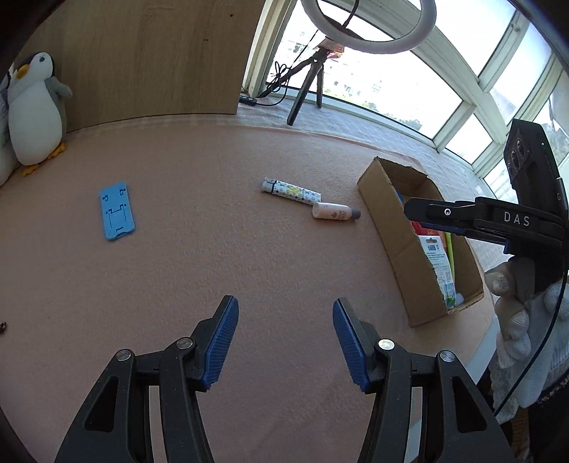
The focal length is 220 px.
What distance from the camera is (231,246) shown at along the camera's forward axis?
9.00 inches

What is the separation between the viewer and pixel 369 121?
61.9cm

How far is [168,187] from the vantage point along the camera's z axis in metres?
0.241

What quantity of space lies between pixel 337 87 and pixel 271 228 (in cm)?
56.5

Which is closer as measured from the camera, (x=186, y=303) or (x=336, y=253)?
(x=186, y=303)

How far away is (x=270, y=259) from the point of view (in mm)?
235

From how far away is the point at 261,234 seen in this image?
0.248m

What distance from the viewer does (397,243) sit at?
0.900ft

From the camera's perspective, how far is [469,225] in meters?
0.117

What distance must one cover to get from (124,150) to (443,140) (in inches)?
46.65

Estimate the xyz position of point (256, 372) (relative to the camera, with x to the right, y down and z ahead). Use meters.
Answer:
(-0.026, 0.115, 0.170)

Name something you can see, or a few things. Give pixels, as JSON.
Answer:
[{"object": "ring light", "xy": [370, 24]}]

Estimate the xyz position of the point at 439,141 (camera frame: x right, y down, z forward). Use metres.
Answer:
(0.743, -0.489, 0.785)

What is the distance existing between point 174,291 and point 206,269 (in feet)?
0.129

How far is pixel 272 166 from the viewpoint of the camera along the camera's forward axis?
1.046ft

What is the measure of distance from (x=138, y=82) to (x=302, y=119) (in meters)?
0.366

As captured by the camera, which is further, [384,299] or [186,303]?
[384,299]

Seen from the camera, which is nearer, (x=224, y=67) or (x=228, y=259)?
(x=228, y=259)
